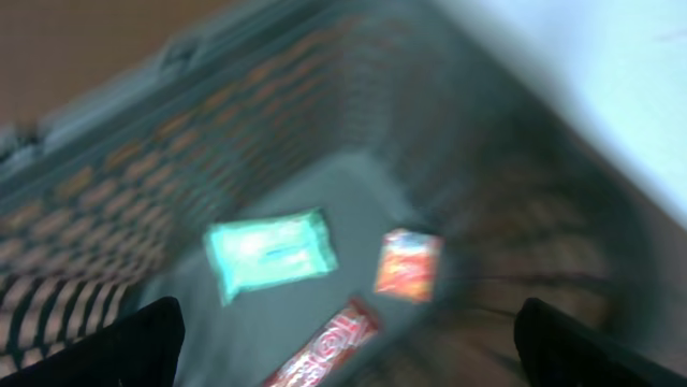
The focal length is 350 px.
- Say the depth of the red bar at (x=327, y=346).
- Approx. 39.2 centimetres.
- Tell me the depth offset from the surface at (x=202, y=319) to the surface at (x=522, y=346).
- Approx. -31.4 centimetres.
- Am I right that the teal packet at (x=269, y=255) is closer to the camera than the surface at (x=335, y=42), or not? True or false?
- False.
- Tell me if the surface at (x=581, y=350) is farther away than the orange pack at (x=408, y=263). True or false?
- False.
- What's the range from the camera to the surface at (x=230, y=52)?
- Approx. 22.0 centimetres.
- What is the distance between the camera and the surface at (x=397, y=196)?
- Approx. 44.7 centimetres.
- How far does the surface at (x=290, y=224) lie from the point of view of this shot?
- Approx. 42.7 centimetres.
